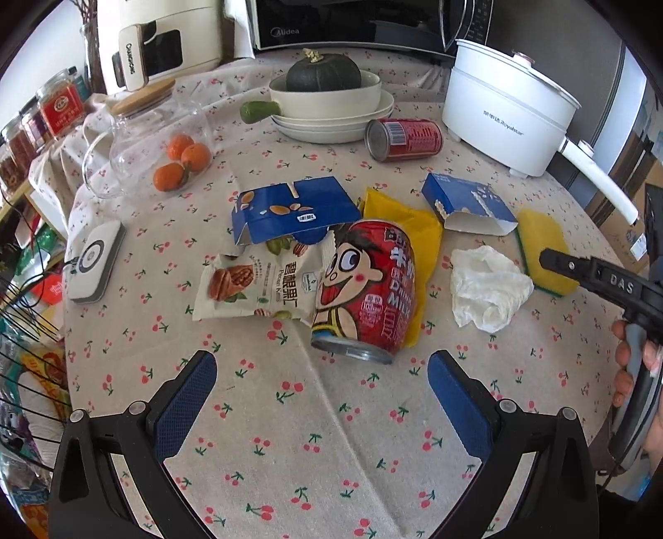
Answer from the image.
Input: What's the camera's distance to the spot at pixel [442, 209] in meters?
Output: 0.200
Input: depth of the spot at pixel [373, 253]
Use meters.
Output: 0.146
Input: What's the z-distance of the spot at pixel [495, 268] from the camera in meters?
Output: 0.173
Input: checking depth order, the spot at pixel [262, 129] or the spot at pixel [269, 452] nearer the camera?
Output: spot at pixel [269, 452]
Input: Which would the camera see as farther away: the spot at pixel [492, 301] or the spot at pixel [250, 88]?
Output: spot at pixel [250, 88]
Input: Can you estimate how far the spot at pixel [269, 452] is from the spot at pixel [495, 268] in meters?
Output: 0.212
Input: I need the actual distance from the spot at pixel [442, 209] to the spot at pixel [373, 253], not the on-screen one. Use meters.
Output: 0.103
